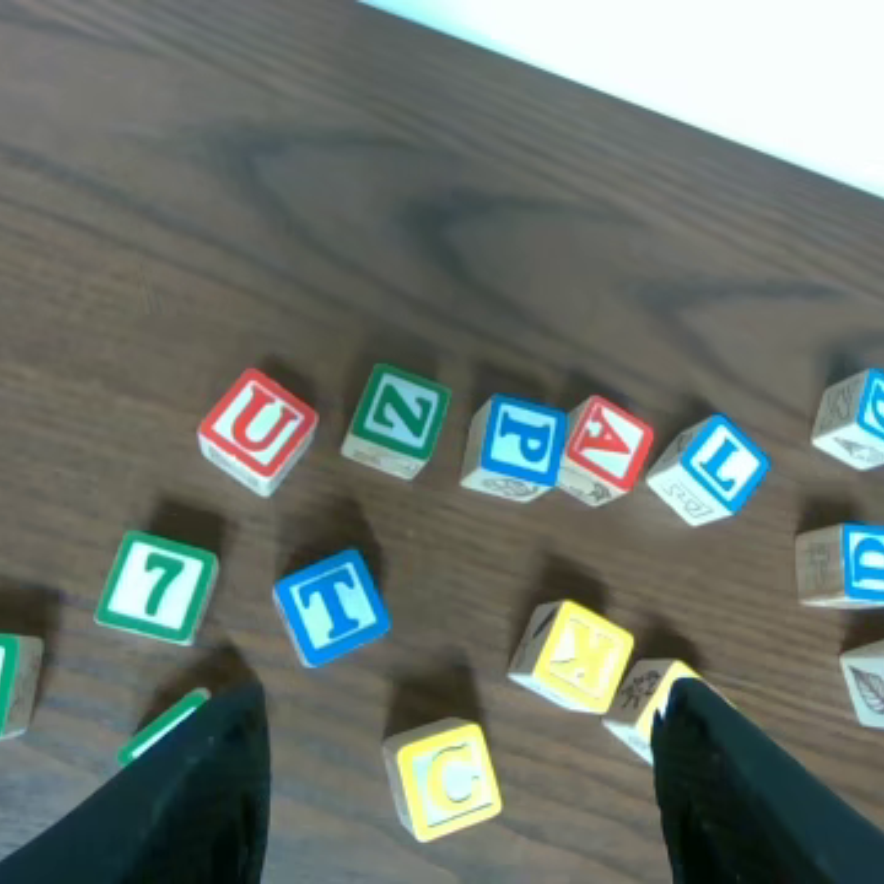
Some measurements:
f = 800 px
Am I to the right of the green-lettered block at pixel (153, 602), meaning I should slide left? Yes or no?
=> Yes
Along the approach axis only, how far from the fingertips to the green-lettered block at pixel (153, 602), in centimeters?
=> 13.0 cm
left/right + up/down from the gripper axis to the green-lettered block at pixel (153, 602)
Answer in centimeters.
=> Left: 9.5 cm / down: 8.2 cm
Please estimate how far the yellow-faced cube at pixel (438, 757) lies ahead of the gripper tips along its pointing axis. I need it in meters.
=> 0.116 m
